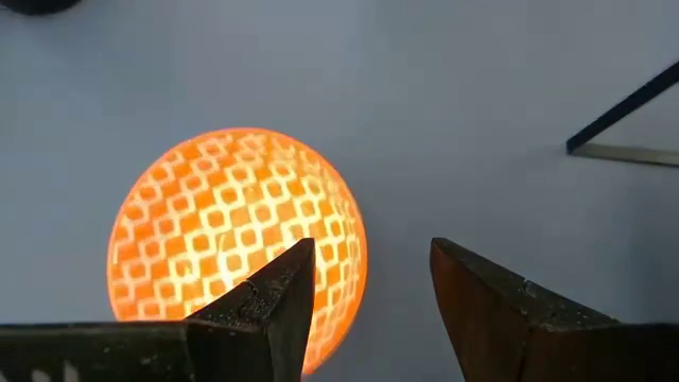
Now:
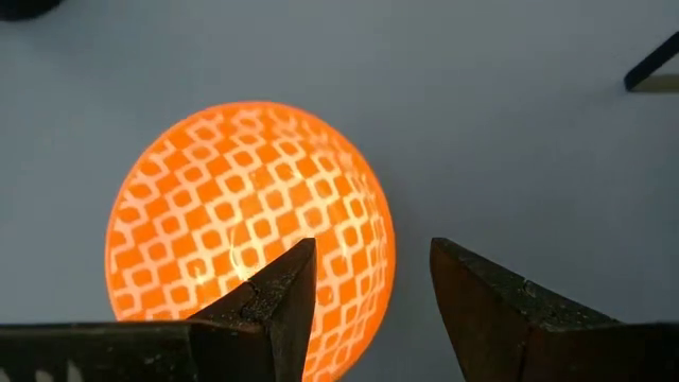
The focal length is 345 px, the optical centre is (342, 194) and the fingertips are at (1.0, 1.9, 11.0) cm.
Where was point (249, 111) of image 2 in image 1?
[255, 136]
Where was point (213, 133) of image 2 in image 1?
[220, 150]
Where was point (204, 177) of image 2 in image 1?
[202, 187]
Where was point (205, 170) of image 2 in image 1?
[205, 180]
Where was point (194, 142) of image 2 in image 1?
[201, 156]
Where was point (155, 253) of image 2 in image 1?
[150, 252]
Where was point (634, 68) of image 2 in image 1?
[576, 135]
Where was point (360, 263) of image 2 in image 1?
[333, 276]
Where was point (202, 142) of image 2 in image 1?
[208, 156]
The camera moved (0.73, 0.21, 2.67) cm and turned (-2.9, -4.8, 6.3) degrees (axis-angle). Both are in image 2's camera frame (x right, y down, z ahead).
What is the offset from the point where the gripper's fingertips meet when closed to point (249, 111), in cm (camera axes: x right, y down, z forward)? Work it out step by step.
In image 1: (255, 136)
Lens distortion: small
With the camera's turn undone = (255, 136) rotated by (2.9, 4.8, -6.3) degrees = (278, 127)
Parallax in x = 278 - 249 = 29 px
Pixels from centre = 278 - 342 = -64 px
Depth = (focal length * move right - pixels from centre * move ahead) / parallax = (345 * 0.73 - (-64) * 2.67) / 29 = (251.85 - (-170.88)) / 29 = 422.73 / 29 = 14.6 cm
Right of the camera = (x - centre x) * depth / focal length = (249 - 342) * 14.6 / 345 = -3.9 cm
Down from the camera = (y - centre y) * depth / focal length = (111 - 194) * 14.6 / 345 = -3.5 cm
From the fingertips = (right, down, depth) - fingertips = (-3.9, -3.5, 14.6) - (1.0, 1.9, 11.0) = (-4.9, -5.4, 3.6) cm
If I closed now, would that point be between the fingertips? no
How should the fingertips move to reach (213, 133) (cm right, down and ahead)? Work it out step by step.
In image 1: (220, 150)
Lens distortion: small
With the camera's turn undone = (220, 150) rotated by (2.9, 4.8, -6.3) degrees = (246, 145)
Parallax in x = 246 - 213 = 33 px
Pixels from centre = 246 - 342 = -96 px
Depth = (focal length * move right - pixels from centre * move ahead) / parallax = (345 * 0.73 - (-96) * 2.67) / 33 = (251.85 - (-256.32)) / 33 = 508.17 / 33 = 15.4 cm
Right of the camera = (x - centre x) * depth / focal length = (213 - 342) * 15.4 / 345 = -5.8 cm
Down from the camera = (y - centre y) * depth / focal length = (133 - 194) * 15.4 / 345 = -2.7 cm
From the fingertips = (right, down, depth) - fingertips = (-5.8, -2.7, 15.4) - (1.0, 1.9, 11.0) = (-6.8, -4.6, 4.4) cm
If I closed now, would that point be between the fingertips? no
